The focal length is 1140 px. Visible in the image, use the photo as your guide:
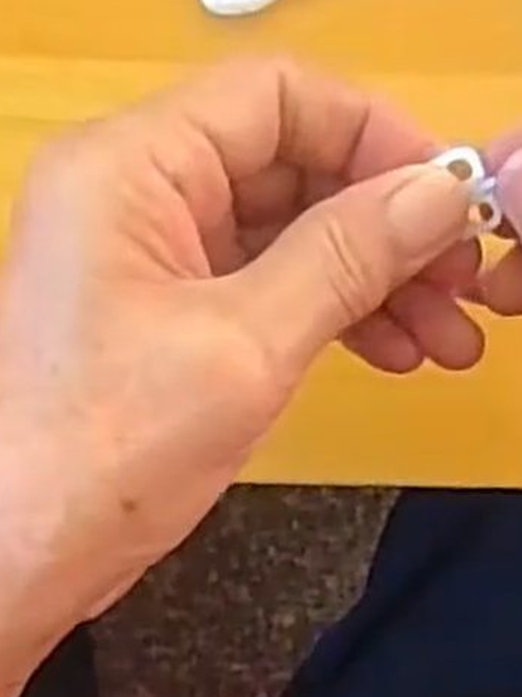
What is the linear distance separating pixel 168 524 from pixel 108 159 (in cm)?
6.7

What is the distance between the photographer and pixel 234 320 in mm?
204

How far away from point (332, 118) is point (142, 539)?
90mm

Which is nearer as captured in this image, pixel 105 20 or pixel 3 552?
pixel 3 552

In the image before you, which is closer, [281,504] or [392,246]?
[392,246]

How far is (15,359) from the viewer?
20.4cm

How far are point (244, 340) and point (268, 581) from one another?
653 millimetres

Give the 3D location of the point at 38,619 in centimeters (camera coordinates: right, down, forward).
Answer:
(-4.1, 5.0, 20.5)

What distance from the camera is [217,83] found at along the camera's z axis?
8.83 inches

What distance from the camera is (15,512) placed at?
0.197 m

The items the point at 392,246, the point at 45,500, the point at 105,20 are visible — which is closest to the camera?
the point at 45,500

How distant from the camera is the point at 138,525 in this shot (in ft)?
0.659

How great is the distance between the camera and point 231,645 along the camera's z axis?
32.29 inches

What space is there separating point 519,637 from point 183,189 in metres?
0.271

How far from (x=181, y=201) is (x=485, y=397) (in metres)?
0.085

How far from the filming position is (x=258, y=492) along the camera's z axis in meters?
0.836

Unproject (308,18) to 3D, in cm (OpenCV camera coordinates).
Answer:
(1.3, -9.1, 33.0)

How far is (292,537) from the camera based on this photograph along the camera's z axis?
842 mm

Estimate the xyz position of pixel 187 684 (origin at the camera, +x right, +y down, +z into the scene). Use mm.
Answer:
(-53, 244, 810)

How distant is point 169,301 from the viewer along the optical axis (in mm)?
205

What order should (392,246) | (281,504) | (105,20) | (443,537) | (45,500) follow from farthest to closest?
(281,504)
(443,537)
(105,20)
(392,246)
(45,500)

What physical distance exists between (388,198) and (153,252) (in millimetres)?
49
